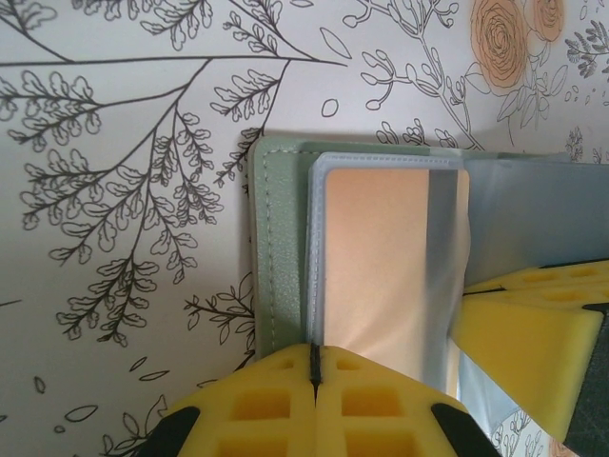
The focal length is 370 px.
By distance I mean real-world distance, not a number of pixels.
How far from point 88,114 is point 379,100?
75 mm

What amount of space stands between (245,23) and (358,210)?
0.175ft

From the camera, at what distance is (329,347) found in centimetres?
8.8

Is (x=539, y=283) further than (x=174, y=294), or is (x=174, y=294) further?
(x=539, y=283)

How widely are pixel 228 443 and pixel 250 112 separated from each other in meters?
0.068

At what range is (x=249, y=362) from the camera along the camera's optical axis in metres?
0.091

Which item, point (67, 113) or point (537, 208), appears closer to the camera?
point (67, 113)

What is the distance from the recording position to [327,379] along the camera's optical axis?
0.073m

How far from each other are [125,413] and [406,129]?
0.346 feet

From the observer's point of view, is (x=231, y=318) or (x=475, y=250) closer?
(x=231, y=318)

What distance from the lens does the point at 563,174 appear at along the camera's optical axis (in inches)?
5.69

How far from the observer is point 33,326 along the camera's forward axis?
2.62 inches

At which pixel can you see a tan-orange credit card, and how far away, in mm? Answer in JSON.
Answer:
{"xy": [382, 257], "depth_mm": 107}

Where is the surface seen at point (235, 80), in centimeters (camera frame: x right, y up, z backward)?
(-1.6, 3.4, -8.4)

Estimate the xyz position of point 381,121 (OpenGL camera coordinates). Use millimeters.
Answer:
(22, 32, -109)

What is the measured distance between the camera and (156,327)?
7.8 centimetres

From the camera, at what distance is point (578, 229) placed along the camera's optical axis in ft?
0.479

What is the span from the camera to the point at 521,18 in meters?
0.148
